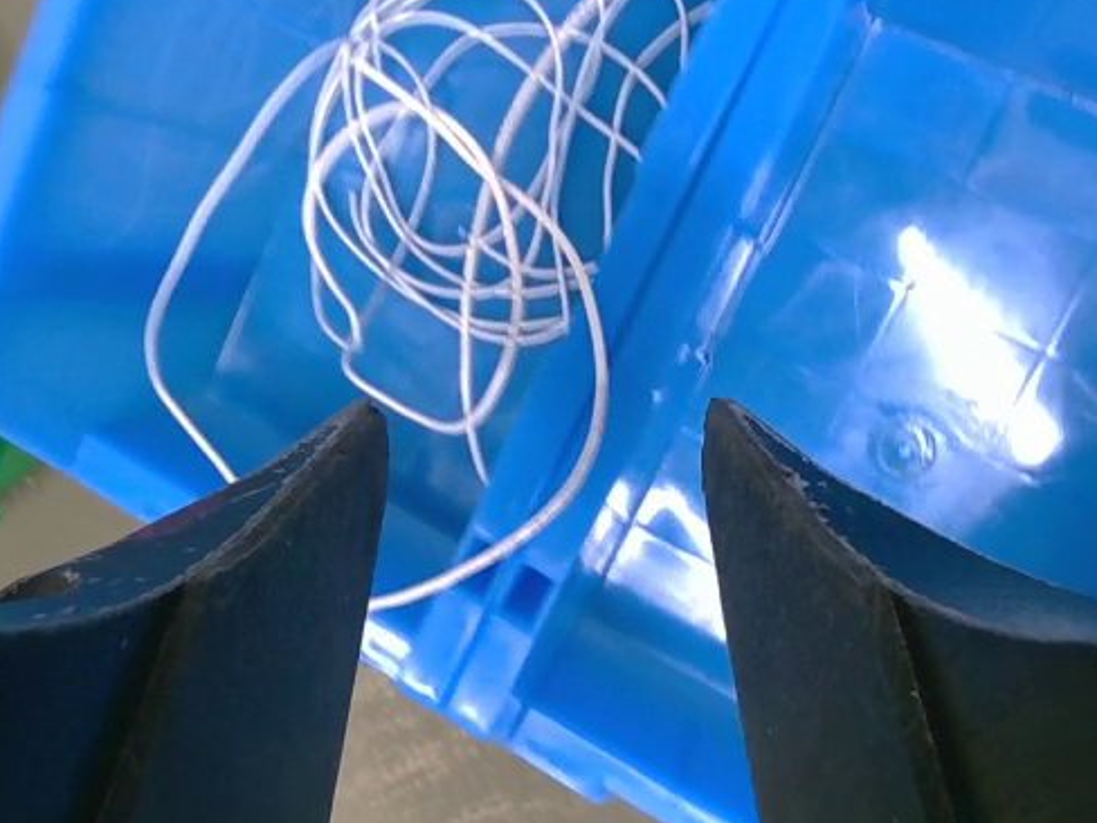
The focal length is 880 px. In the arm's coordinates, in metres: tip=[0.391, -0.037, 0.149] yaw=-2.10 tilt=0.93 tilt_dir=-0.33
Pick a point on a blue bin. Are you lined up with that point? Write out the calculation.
Blue bin: at (1017, 201)
Where the gripper would land if it went straight down: (573, 406)
Offset right in the picture ≈ 0.102 m
Offset up in the picture ≈ 0.051 m
Picture right, in the arm's axes = (cos(yaw), sin(yaw)) = (cos(-2.10), sin(-2.10)) = (-0.505, -0.863)
Picture up, in the arm's axes = (-sin(yaw), cos(yaw)) = (0.863, -0.505)
Move = offset right · picture right + offset up · picture up = 0.102 · (-0.505, -0.863) + 0.051 · (0.863, -0.505) = (-0.007, -0.114) m
New position = tip + move = (0.391, -0.037) + (-0.007, -0.114) = (0.384, -0.151) m
Length of the move = √((-0.007)² + (-0.114)²) = 0.114 m
Lined up (within 0.02 m)? 0.114 ≥ 0.02, so no
